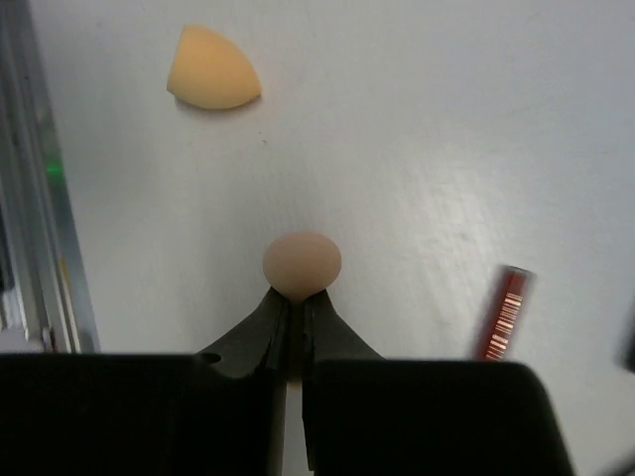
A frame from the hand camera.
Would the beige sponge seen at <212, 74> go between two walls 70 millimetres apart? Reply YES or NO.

YES

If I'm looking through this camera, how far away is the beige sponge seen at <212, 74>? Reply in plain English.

About 205 millimetres from the camera.

